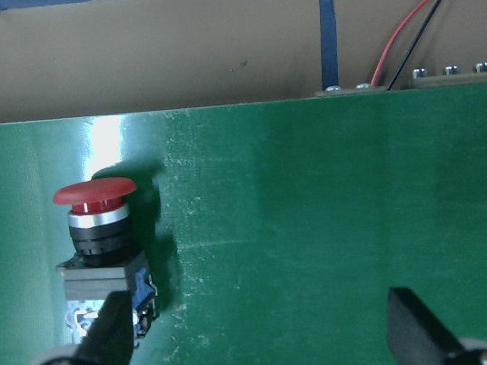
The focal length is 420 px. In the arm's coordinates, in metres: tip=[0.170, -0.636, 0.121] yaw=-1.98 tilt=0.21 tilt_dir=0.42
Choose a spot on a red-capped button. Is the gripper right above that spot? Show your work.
Red-capped button: pixel (98, 196)
Where the gripper would land: (266, 262)
Error right in the image ≈ -0.081 m
Error up in the image ≈ 0.036 m
Image right, in the arm's axes = (cos(yaw), sin(yaw)) = (cos(-1.98), sin(-1.98)) = (-0.398, -0.917)
Image up, in the arm's axes = (-sin(yaw), cos(yaw)) = (0.917, -0.398)
Move = error right * image right + error up * image up = -0.081 * (-0.398, -0.917) + 0.036 * (0.917, -0.398) = (0.065, 0.060) m
New position = tip + move = (0.170, -0.636) + (0.065, 0.060) = (0.235, -0.576) m
Length of the move = sqrt(0.065^2 + 0.060^2) = 0.088 m
Lined up (within 0.02 m)? 0.088 >= 0.02, so no
